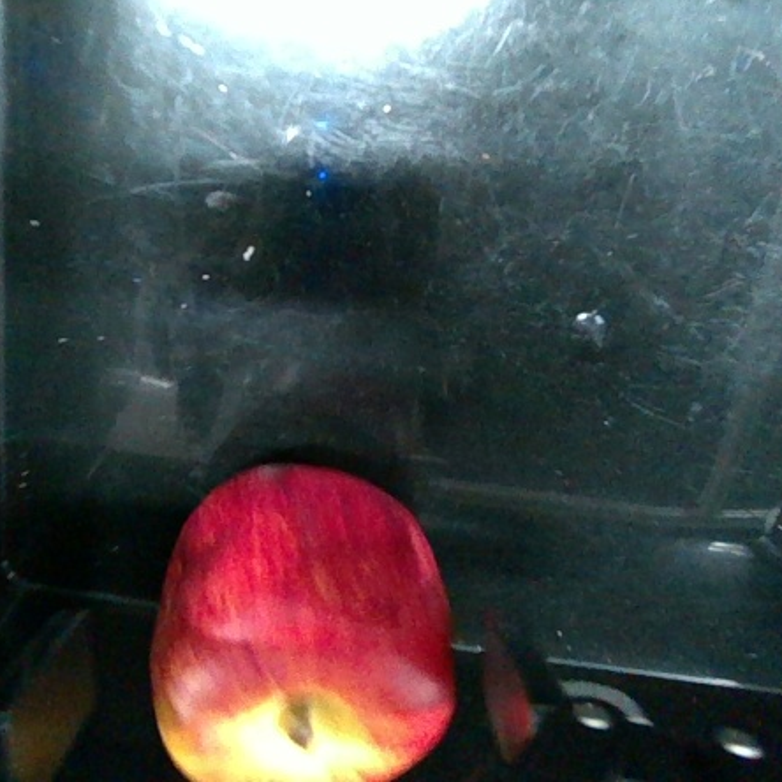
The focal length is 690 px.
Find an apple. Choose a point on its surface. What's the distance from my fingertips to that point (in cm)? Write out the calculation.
Where the fingertips would meet: at (292, 625), depth ≈ 16.4 cm
Apple: at (303, 659), depth ≈ 13.5 cm
Ahead = object depth − fingertip depth = 13.5 − 16.4 = -2.9 cm
Right of the fingertips ≈ 0.4 cm
Down from the fingertips ≈ -0.4 cm
Distance = √(ahead² + right² + down²) = √((-2.9)² + 0.4² + (-0.4)²) = 3.0 cm
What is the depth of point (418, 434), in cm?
18.7
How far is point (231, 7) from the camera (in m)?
0.149
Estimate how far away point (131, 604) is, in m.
0.208
